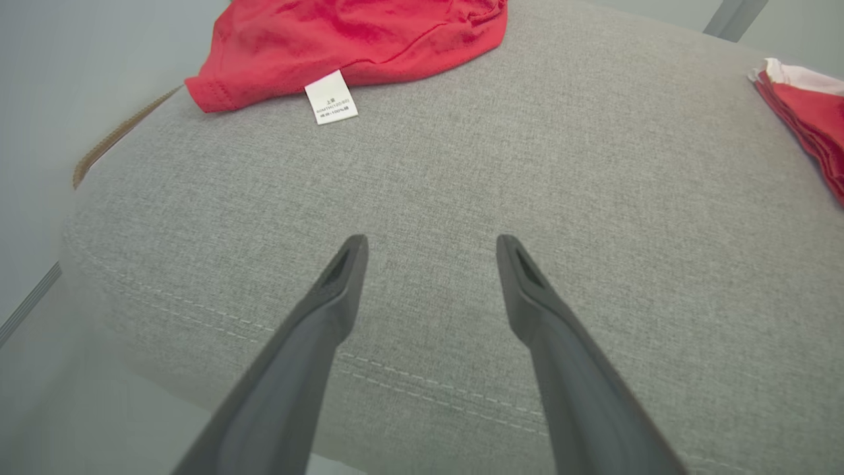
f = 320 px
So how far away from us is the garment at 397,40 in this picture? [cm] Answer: The garment at 397,40 is at a depth of 22cm.
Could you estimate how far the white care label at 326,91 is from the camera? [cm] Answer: The camera sees the white care label at 326,91 at a depth of 21cm.
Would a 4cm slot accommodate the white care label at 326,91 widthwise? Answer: Yep
